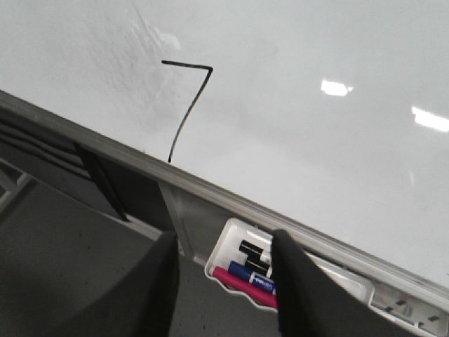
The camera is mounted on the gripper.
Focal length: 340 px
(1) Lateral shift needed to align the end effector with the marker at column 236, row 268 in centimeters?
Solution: right by 1.5
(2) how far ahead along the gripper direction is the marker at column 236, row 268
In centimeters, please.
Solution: 27.8
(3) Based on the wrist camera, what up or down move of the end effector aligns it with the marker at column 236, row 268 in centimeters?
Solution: down by 22.2
